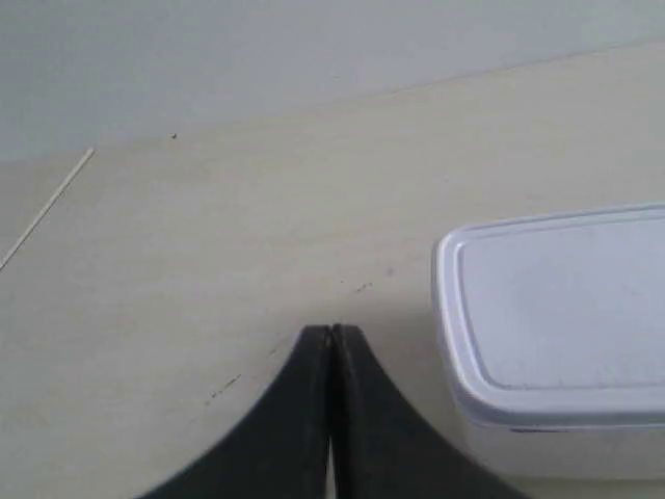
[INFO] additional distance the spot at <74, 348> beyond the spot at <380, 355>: 6.2 cm
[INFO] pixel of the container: <561, 322>
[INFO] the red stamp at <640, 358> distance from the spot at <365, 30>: not visible
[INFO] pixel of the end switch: end switch not visible
